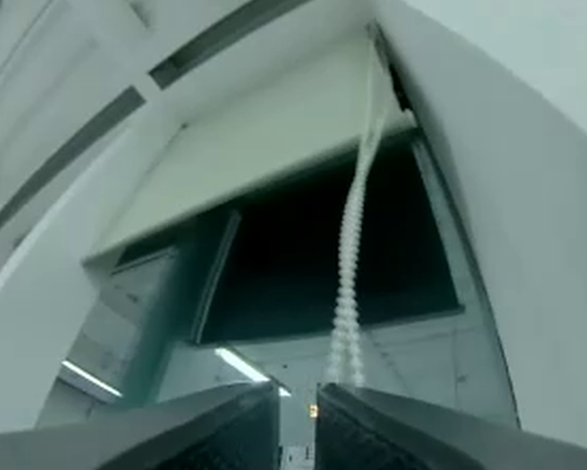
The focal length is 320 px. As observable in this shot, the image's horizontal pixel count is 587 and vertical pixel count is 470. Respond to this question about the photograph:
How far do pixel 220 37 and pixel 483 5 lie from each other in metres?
1.10

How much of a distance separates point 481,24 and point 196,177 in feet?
1.84

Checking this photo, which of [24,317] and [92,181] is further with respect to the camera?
[92,181]

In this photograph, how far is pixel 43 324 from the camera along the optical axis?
1.710 feet

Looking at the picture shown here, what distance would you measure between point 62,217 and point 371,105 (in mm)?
668

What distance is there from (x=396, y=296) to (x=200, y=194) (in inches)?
18.13

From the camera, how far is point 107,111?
1198 mm

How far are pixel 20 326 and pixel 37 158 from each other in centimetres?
138.0

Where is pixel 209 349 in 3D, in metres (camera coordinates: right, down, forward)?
(-0.245, 0.333, 0.889)

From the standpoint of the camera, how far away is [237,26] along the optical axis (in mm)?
1003

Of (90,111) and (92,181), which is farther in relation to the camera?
(90,111)

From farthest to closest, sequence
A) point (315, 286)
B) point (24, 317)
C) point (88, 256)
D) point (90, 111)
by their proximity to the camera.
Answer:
point (90, 111), point (315, 286), point (88, 256), point (24, 317)

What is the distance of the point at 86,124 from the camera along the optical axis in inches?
49.37

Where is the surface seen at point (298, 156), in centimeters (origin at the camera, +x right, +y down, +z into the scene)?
(0.7, -11.6, 46.1)

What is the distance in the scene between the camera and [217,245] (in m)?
1.12

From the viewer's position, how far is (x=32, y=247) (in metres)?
0.55

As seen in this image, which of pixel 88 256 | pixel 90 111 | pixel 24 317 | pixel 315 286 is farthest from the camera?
pixel 90 111

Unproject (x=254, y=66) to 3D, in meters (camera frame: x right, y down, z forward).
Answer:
(-0.120, -0.505, 0.895)

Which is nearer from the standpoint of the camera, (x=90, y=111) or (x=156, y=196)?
(x=156, y=196)

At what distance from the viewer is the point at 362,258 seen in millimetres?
791

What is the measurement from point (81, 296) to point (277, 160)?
1.664ft

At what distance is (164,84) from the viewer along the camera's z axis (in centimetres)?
109.5

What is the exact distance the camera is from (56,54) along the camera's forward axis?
1147 millimetres
